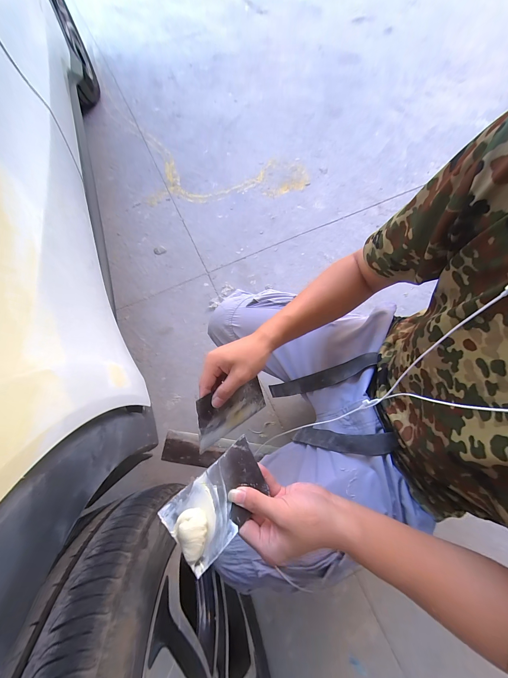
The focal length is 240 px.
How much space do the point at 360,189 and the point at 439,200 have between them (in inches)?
43.31

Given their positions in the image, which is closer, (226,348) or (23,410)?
(23,410)

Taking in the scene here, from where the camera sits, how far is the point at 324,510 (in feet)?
0.86

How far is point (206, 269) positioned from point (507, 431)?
3.094 ft

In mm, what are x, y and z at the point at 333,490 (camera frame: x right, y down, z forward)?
(130, 249, 389)

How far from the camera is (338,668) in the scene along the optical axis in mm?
550

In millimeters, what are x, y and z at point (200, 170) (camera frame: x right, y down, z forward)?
(-267, -843, 1184)

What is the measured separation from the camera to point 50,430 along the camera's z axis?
0.18m

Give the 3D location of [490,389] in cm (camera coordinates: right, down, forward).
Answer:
(22.0, 4.6, 22.0)

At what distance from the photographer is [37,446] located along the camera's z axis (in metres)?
0.17

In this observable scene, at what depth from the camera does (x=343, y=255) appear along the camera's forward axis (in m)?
1.00

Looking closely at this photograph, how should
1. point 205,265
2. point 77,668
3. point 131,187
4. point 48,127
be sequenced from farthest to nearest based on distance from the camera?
point 131,187 → point 205,265 → point 48,127 → point 77,668

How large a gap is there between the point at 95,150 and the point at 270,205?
3.171 feet

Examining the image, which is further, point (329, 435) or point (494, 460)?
point (329, 435)

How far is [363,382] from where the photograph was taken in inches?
16.88

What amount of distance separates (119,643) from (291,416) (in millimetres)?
603

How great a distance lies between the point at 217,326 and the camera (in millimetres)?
569

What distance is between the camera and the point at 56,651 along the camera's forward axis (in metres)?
0.20

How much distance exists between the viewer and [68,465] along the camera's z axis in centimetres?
21.3

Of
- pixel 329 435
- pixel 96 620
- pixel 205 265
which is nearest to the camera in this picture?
pixel 96 620

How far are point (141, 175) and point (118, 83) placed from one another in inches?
37.73

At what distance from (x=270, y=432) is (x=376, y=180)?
4.216 feet

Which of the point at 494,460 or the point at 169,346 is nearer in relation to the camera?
the point at 494,460
